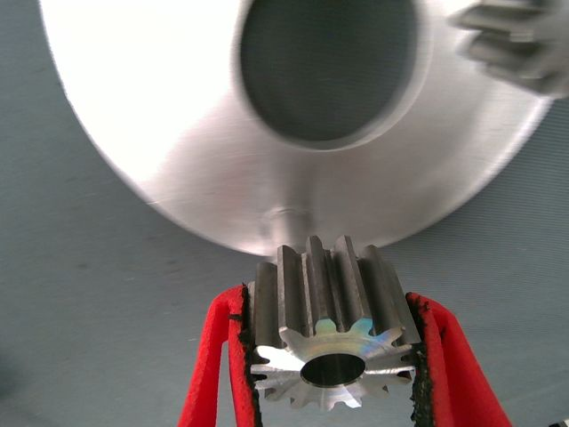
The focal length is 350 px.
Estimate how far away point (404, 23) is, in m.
0.10
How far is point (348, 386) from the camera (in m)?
0.08
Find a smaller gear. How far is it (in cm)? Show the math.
Pixel: (334, 331)
Opposite edges: (251, 324), (412, 321)
Size in pixels = √((412 - 251)² + (324 - 321)²) = 161 px
Physical size ≈ 3.6 cm
Depth = focal length · physical size / size in pixels = 350 · 3.6 / 161 = 7.8 cm
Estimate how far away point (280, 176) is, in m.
0.10
